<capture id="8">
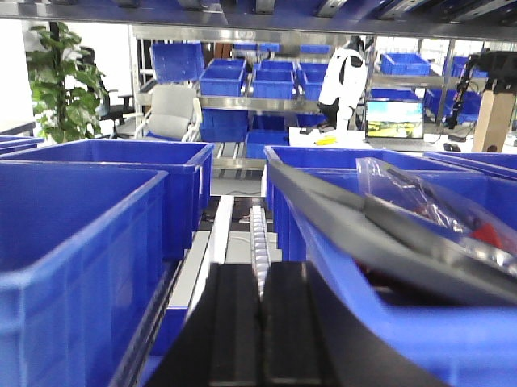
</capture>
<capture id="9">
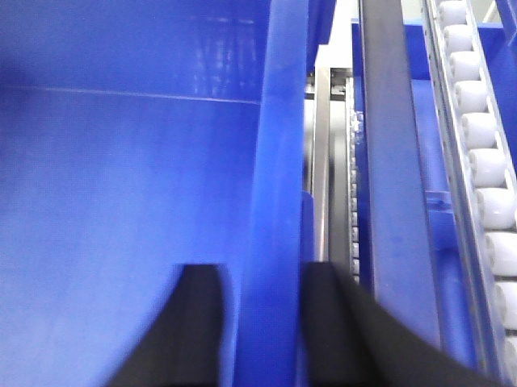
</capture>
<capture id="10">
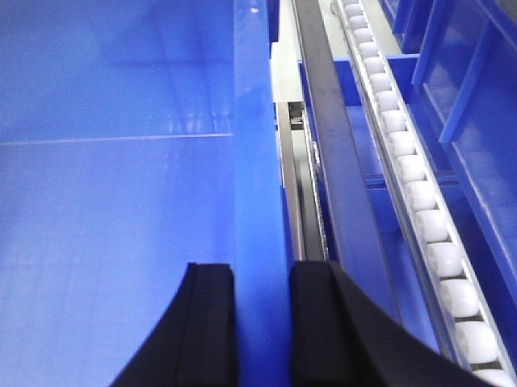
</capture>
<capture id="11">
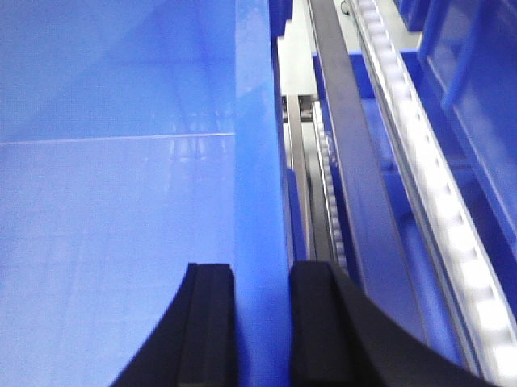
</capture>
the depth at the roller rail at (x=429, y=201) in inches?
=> 16.0 inches.
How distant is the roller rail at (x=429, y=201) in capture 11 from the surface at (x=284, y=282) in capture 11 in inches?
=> 13.5 inches.
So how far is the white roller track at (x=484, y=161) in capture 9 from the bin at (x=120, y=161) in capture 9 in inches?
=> 11.3 inches.
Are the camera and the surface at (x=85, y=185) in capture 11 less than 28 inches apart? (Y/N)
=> Y.
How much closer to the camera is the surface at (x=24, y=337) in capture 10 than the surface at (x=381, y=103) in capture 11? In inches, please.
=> 9.2 inches.
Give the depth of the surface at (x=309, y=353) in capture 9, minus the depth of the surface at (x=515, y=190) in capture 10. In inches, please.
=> -9.5 inches.
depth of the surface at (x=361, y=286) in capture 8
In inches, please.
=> 9.0 inches.
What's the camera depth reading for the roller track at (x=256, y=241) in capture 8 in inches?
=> 30.8 inches.
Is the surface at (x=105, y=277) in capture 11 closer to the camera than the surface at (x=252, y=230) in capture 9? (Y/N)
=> N.
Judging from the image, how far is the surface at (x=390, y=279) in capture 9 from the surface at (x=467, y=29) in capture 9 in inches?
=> 11.3 inches.
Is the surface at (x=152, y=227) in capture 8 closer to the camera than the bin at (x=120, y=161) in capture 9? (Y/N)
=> N.
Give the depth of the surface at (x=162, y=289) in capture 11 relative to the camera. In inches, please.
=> 10.5 inches.
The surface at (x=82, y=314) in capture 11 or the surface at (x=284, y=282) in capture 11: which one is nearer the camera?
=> The surface at (x=284, y=282) in capture 11.
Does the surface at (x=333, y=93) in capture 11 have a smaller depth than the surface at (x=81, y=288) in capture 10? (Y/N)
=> N.
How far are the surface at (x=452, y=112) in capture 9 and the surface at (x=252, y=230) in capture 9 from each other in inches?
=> 11.2 inches.
